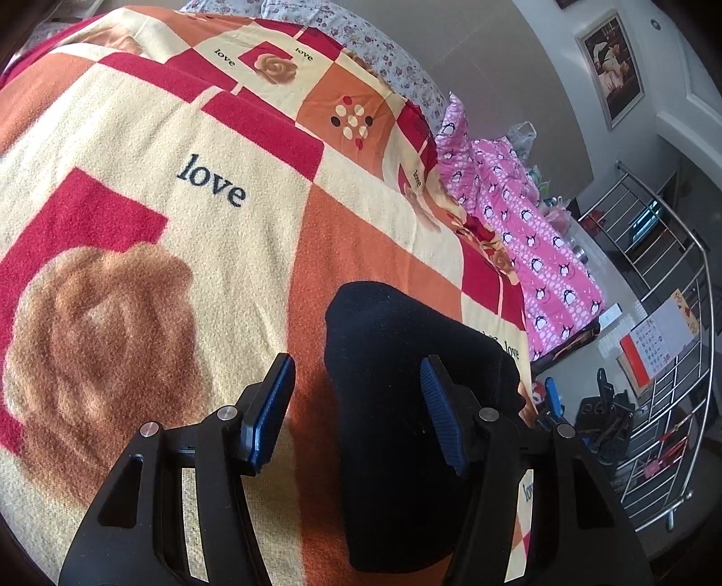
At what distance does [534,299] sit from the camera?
85.8 cm

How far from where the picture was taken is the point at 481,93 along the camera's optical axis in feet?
3.379

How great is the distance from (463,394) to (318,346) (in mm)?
104

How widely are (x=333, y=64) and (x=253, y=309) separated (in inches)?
29.33

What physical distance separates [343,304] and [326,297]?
0.155 feet

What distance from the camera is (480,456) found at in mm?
62

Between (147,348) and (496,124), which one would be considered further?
(496,124)

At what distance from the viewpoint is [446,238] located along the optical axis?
14.33 inches

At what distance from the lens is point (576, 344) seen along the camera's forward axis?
3.558 ft

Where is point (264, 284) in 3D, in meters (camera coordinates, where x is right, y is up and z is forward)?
(-0.057, 0.007, 0.166)

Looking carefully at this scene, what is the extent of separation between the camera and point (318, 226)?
0.224 m

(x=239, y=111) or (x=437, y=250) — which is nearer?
(x=239, y=111)

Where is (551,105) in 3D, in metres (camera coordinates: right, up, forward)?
(1.175, 1.149, 1.070)

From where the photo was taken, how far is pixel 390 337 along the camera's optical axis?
0.472 ft

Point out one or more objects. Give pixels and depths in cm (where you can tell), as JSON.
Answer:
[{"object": "black pants", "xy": [406, 406], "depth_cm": 12.1}, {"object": "metal railing", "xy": [709, 315]}]

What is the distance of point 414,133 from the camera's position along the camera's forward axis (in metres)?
0.761

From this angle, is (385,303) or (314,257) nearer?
(385,303)

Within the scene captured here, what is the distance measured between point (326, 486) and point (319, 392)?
55 millimetres
